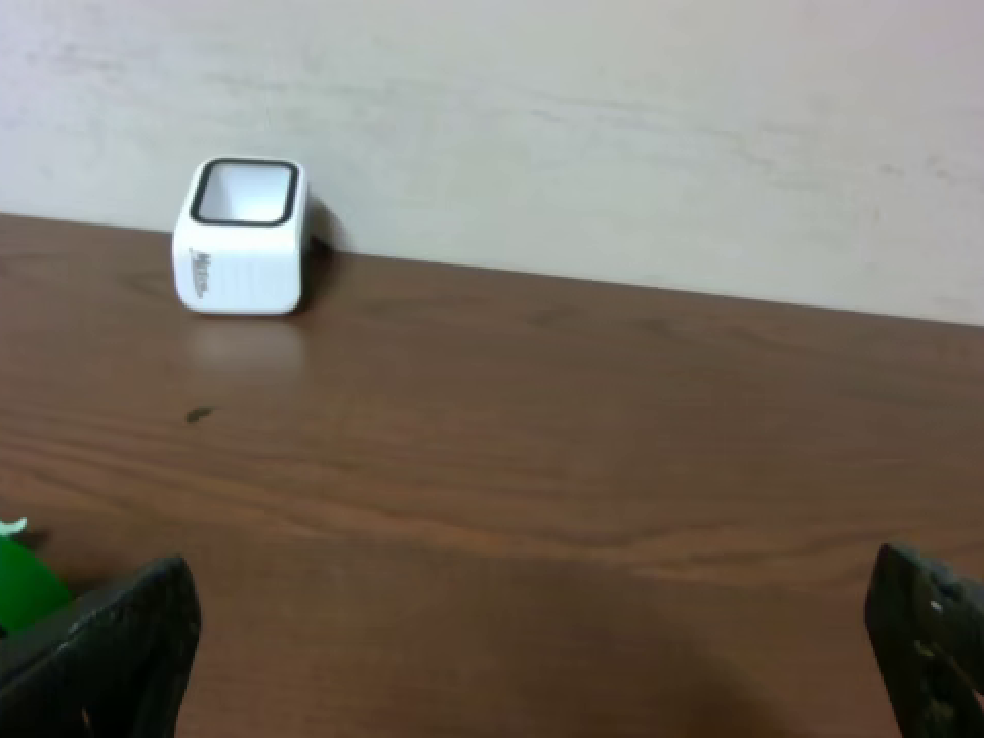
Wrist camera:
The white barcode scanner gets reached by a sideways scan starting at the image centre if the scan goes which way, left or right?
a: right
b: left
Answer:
b
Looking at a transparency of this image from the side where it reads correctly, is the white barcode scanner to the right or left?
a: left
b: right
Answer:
a
